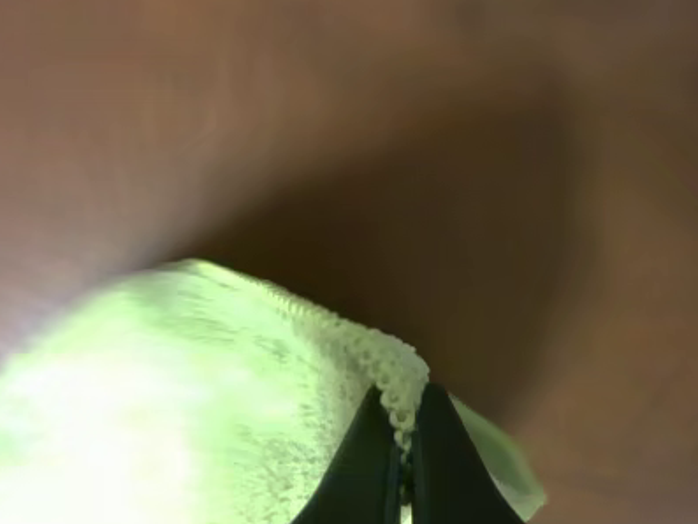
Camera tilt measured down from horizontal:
84 degrees
